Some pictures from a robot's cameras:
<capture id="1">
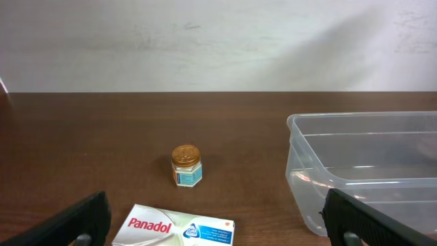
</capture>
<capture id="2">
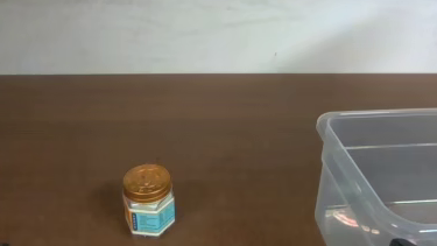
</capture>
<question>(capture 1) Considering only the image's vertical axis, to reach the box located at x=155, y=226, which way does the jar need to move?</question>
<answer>down</answer>
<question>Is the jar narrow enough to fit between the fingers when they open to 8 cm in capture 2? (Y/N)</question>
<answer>Y</answer>
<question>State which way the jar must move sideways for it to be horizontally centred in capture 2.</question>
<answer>right</answer>
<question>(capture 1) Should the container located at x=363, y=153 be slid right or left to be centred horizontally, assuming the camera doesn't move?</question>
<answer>left</answer>
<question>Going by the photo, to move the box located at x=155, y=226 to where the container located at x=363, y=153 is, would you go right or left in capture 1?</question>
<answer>right</answer>
